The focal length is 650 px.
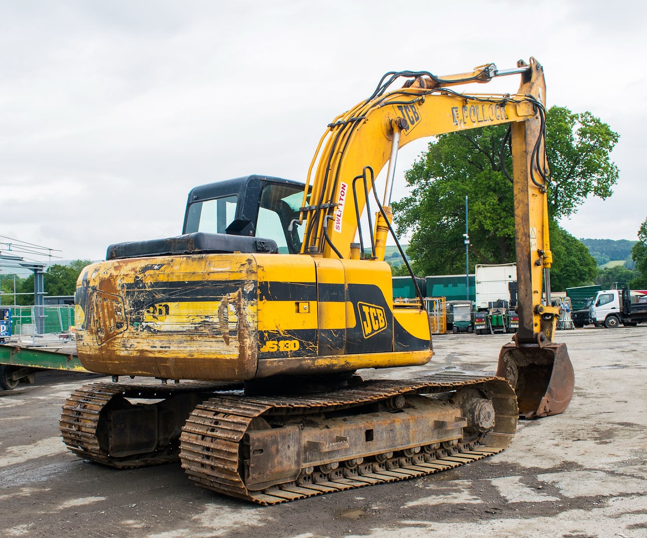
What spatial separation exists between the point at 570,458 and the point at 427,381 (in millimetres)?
1615

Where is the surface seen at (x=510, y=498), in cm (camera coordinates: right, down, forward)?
(152, 187, 534)

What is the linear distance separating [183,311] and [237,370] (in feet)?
2.38

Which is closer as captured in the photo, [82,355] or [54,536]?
[54,536]

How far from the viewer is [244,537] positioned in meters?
4.55

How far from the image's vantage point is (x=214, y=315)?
5.40m

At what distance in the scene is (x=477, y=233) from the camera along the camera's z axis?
43.4 m

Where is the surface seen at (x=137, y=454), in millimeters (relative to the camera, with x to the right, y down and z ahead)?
(-1989, 1985, 6988)

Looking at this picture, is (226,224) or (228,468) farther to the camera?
(226,224)

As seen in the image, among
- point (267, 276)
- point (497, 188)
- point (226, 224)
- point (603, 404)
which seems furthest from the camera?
point (497, 188)

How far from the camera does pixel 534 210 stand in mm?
9391

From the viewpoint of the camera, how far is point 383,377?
13531 mm

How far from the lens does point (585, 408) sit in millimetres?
9570

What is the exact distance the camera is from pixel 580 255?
180ft

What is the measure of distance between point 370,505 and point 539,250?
539cm

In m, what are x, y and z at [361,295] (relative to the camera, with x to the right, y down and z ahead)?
(0.36, 0.25, 6.15)

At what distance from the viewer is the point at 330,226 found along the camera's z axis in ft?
21.3

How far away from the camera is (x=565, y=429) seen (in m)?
8.13

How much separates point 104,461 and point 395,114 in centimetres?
485

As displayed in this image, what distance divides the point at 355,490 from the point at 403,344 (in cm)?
153

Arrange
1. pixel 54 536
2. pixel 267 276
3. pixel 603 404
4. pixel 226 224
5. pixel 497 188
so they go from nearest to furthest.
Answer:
1. pixel 54 536
2. pixel 267 276
3. pixel 226 224
4. pixel 603 404
5. pixel 497 188

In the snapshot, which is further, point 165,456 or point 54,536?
point 165,456

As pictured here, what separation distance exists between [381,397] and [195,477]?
1.83 meters
